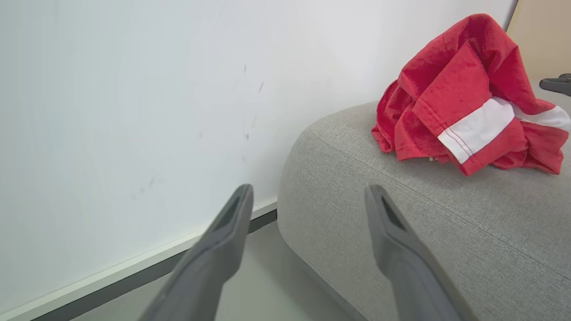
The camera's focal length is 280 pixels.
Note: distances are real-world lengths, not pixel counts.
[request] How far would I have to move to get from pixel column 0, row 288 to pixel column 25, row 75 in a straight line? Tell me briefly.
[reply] About 308 mm.
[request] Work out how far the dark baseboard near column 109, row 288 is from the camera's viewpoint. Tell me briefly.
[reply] Approximately 500 mm.
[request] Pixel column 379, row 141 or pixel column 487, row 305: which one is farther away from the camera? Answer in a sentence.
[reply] The farther one is pixel column 379, row 141.
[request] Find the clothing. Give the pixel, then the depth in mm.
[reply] column 457, row 101, 309 mm
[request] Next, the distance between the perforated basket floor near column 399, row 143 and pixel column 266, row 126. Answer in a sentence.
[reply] I can't tell, because I don't see any perforated basket floor.
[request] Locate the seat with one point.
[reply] column 515, row 241
